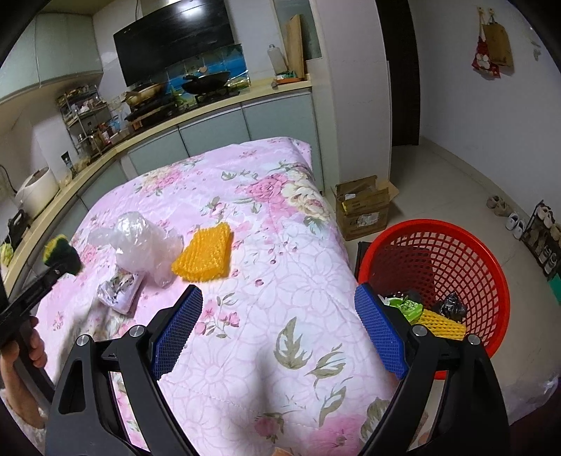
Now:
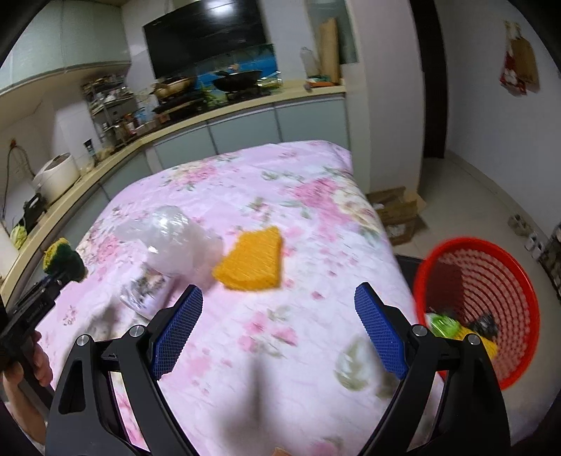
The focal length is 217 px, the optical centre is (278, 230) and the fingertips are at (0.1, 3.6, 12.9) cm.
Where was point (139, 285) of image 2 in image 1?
[113, 284]
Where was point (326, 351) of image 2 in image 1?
[266, 332]
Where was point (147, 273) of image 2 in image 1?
[119, 273]
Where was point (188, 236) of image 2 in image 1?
[148, 237]
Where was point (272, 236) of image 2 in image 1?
[222, 231]
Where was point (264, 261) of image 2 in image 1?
[213, 255]
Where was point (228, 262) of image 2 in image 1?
[184, 257]
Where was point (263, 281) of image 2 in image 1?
[212, 272]
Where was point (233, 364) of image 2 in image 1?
[189, 346]
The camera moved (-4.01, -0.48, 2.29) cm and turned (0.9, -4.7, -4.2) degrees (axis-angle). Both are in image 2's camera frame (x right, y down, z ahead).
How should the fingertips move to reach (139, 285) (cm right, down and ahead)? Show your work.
Match in image 1: (113, 284)
Lens distortion: too large to triangulate
Estimated depth ≈ 20.8 cm
Right of the camera ≈ -16.2 cm
Down from the camera ≈ 6.3 cm
Offset = (right, down, depth) − fingertips = (-16.2, 6.3, 20.8) − (0.1, 3.6, 12.9) = (-16.3, 2.7, 7.9) cm
Would the fingertips close on that exact spot? no
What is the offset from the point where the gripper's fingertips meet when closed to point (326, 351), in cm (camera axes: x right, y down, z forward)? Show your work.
Match in image 1: (266, 332)
Lens distortion: too large to triangulate
Estimated depth ≈ 14.6 cm
Right of the camera ≈ 3.7 cm
Down from the camera ≈ 9.4 cm
Offset = (right, down, depth) − fingertips = (3.7, 9.4, 14.6) − (0.1, 3.6, 12.9) = (3.6, 5.8, 1.7) cm
Would the fingertips close on that exact spot? no
